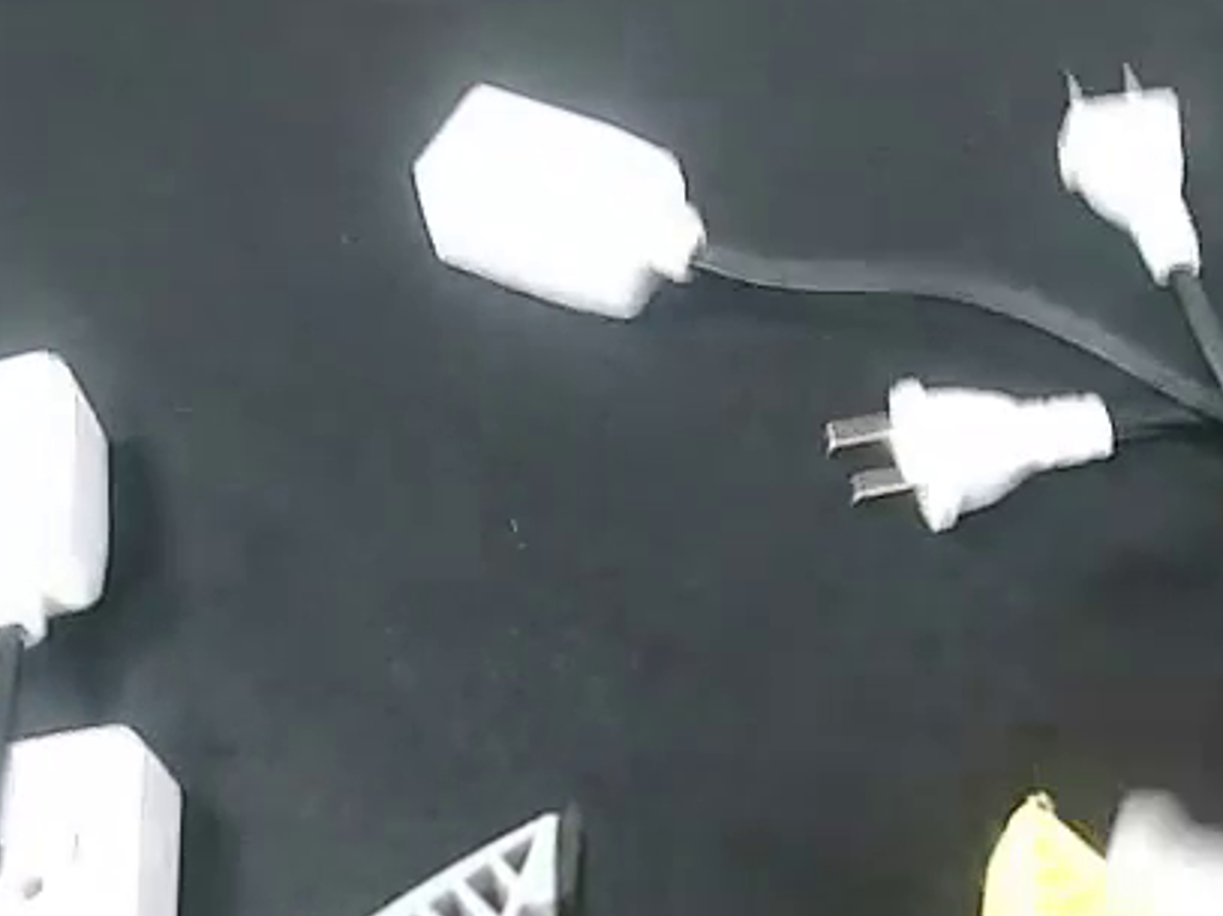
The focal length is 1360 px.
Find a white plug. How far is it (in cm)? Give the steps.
Pixel: (1125, 160)
Edges: (1068, 186), (1181, 170)
Apparent span = sqrt((1181 - 1068)**2 + (186 - 170)**2) = 114 px
True span ~ 2.4 cm
Depth = focal length * true span / apparent span = 1360 * 2.4 / 114 = 28.6 cm
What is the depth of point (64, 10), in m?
0.35
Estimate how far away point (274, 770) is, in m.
0.24
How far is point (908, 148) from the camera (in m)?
0.31
